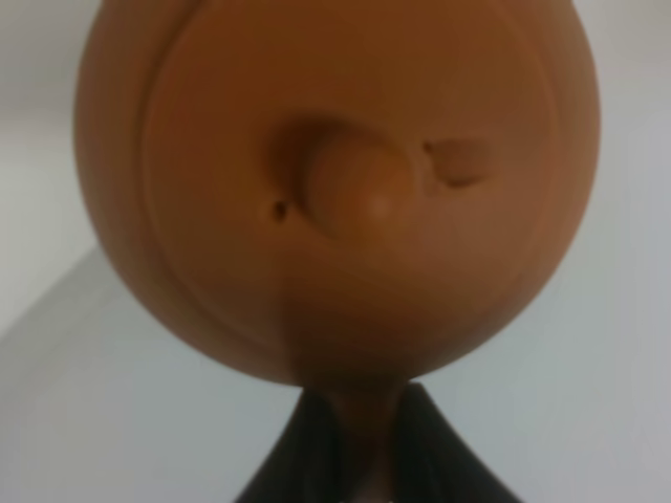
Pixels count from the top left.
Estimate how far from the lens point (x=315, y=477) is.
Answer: Approximately 0.085 meters
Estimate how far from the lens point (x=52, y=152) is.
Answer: Approximately 0.267 meters
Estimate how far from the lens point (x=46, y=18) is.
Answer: Approximately 0.203 meters
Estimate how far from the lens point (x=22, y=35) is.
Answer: Approximately 0.201 meters
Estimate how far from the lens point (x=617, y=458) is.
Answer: Approximately 0.396 meters
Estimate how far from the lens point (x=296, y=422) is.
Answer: Approximately 0.100 meters
